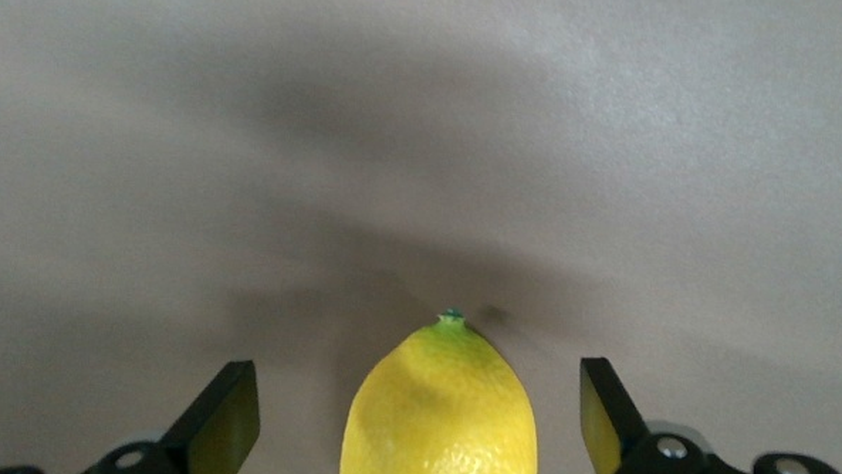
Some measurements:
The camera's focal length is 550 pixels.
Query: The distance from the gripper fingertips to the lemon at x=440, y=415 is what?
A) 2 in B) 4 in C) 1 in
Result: C) 1 in
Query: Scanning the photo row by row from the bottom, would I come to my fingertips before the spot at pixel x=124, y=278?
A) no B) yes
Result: B) yes
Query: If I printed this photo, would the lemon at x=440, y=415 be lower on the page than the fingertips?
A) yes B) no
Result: A) yes
